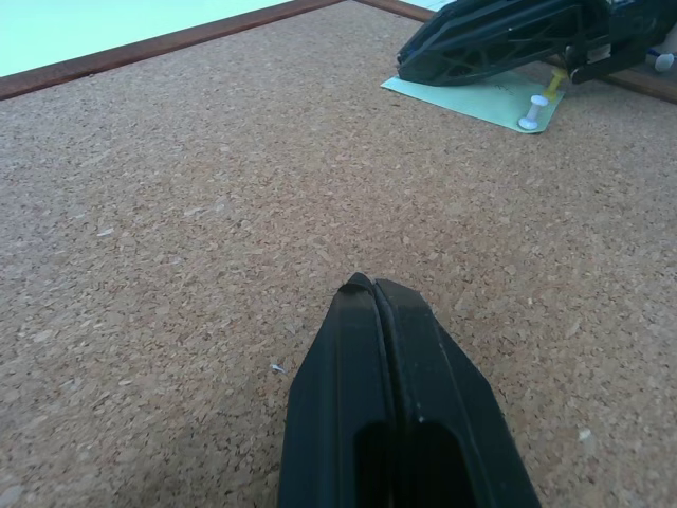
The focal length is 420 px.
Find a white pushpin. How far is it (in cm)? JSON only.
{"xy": [540, 101], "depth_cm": 16.7}
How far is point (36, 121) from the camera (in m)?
0.164
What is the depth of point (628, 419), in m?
0.090
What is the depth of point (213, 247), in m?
0.120
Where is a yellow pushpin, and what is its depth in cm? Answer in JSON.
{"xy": [561, 74], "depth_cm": 20.7}
